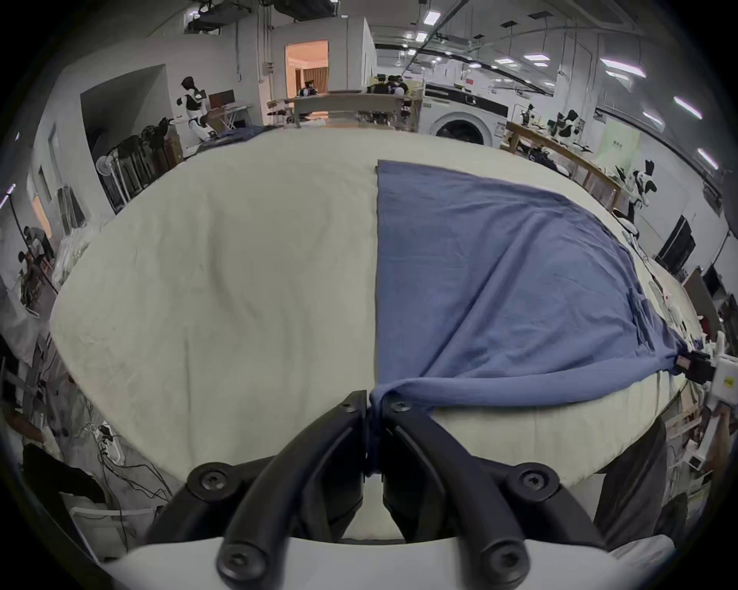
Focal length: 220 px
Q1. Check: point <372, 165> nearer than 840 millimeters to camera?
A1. yes

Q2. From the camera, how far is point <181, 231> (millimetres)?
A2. ~241 millimeters

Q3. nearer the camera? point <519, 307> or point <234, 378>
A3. point <234, 378>

